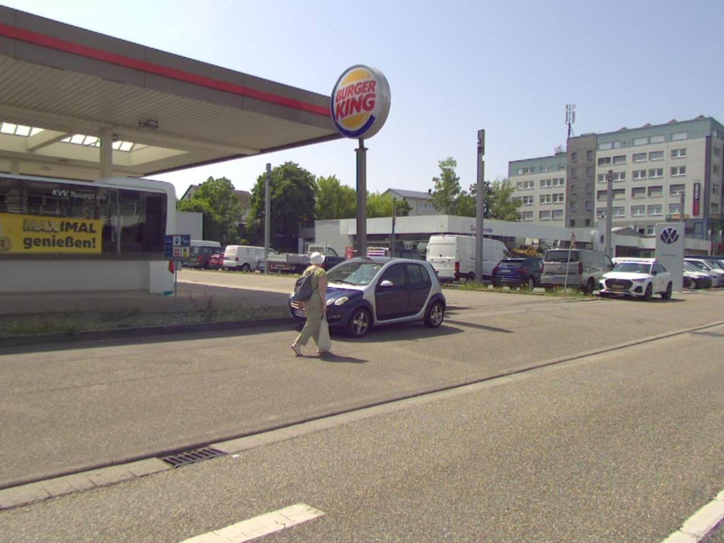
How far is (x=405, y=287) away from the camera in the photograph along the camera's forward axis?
39.7ft

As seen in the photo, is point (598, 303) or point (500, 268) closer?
point (598, 303)

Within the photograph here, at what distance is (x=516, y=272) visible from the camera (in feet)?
91.9

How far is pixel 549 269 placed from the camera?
27017mm

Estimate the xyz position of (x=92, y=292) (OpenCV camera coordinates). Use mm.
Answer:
(-5972, 441, 12376)

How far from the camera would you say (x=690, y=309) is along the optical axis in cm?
2099

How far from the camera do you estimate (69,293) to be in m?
12.0

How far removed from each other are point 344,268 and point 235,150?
9.80 meters

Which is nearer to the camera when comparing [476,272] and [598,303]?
[598,303]

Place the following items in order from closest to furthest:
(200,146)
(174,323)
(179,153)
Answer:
(174,323) < (200,146) < (179,153)

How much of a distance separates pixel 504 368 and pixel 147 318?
272 inches

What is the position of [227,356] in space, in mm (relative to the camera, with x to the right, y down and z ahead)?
(-2024, 1228, 8628)

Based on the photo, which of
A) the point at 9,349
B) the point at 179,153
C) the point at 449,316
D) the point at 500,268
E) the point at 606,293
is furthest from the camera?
the point at 500,268

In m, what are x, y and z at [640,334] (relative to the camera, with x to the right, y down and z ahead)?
(6.21, 1.36, 13.90)

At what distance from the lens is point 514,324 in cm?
1409

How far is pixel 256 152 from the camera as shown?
21008 mm

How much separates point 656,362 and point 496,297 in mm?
12153

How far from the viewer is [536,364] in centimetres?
958

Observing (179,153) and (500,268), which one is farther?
(500,268)

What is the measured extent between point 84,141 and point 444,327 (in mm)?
17943

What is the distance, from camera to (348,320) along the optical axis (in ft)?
35.6

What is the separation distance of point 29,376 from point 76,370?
56cm

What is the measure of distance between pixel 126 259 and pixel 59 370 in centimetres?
621
